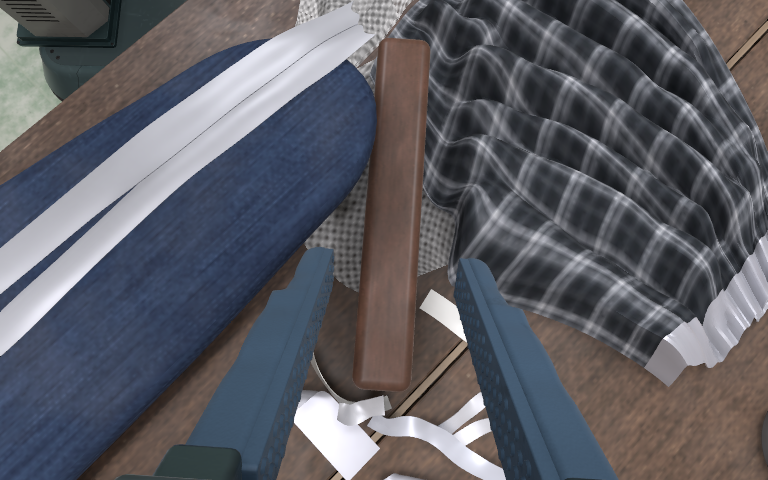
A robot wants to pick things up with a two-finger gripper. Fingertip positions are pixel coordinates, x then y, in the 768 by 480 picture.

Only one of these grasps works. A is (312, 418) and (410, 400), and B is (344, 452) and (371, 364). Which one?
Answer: B

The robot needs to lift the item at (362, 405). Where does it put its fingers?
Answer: [[352, 442], [363, 376]]

